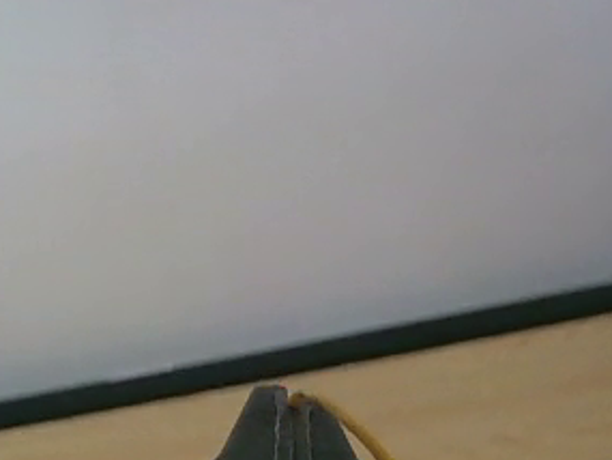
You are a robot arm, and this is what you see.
**Question:** Which of the surface at (492,248) and the surface at (329,24) is the camera farther from?
**Answer:** surface at (492,248)

**Question:** How far does the camera sit from the surface at (220,235)? Report lengths in metres.
**Answer:** 0.518

**Question:** How far is the surface at (467,394) from me, looking through this camera? Report lengths in metres.
**Answer:** 0.533

**Question:** Tell which is farther away: the surface at (24,162) or the surface at (318,233).
**Answer:** surface at (318,233)

**Question:** Find the distance between the surface at (220,235) and the surface at (467,394). Report lengths in metres.
**Answer:** 0.186

**Question:** If I'm looking through this camera, how far away is the surface at (271,37)? Report lengths in metres.
**Answer:** 0.425

**Question:** what is distance between the surface at (318,233) and the surface at (492,248)
Report lengths in metres.
**Answer:** 0.122

**Question:** Judging from the image, how far is the surface at (24,162) from the surface at (329,24)? Report lengths in metres.
**Answer:** 0.177

